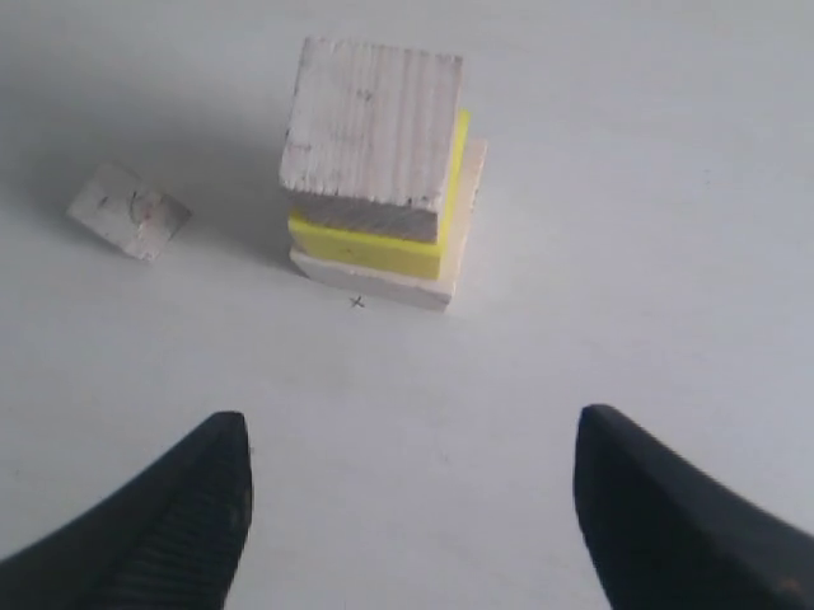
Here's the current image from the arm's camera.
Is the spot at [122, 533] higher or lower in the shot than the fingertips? In the shot, the spot at [122, 533] appears lower than the fingertips.
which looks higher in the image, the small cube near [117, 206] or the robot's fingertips In the image, the small cube near [117, 206] appears higher than the robot's fingertips.
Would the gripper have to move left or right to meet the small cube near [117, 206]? That's left.
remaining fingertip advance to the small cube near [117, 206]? 24.2 cm or so.
